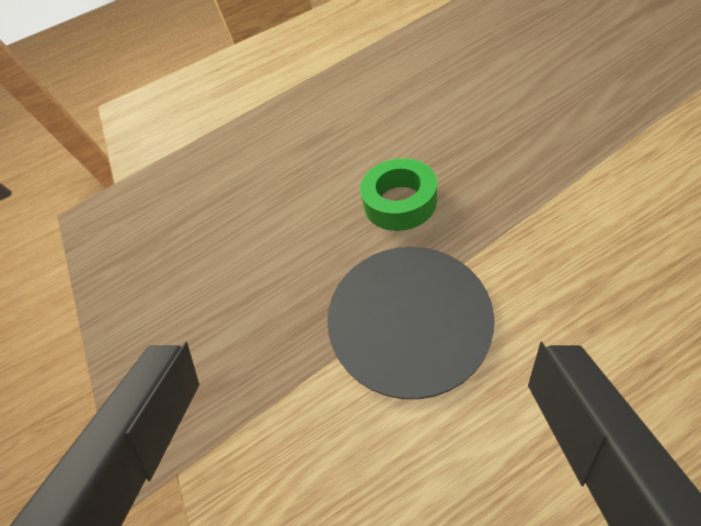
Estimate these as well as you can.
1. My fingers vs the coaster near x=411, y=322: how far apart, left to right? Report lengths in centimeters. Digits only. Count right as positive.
+3.0
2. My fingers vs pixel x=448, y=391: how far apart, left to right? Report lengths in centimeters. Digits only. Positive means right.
+4.7
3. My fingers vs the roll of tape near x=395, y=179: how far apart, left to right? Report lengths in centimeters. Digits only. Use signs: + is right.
+2.7
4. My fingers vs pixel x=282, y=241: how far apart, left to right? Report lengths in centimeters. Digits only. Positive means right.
-5.8
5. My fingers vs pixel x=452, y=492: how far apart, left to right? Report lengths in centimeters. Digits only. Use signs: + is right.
+4.3
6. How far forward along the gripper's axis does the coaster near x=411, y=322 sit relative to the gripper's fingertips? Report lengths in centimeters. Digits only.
8.5
